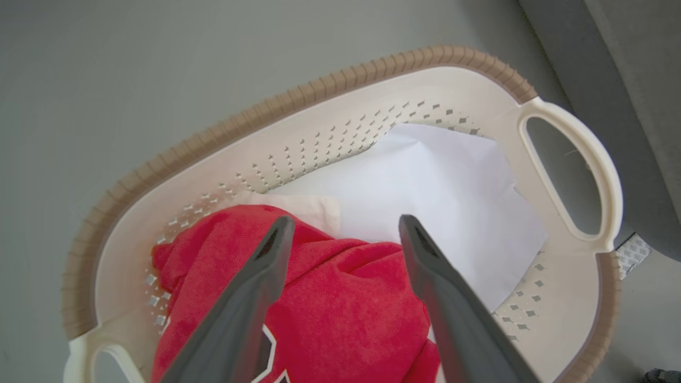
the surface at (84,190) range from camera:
24.9 centimeters
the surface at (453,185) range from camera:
24.1 centimeters
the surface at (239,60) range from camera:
29.1 centimeters
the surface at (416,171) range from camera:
24.9 centimeters
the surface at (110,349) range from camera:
12.2 centimeters
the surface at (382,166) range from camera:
25.1 centimeters
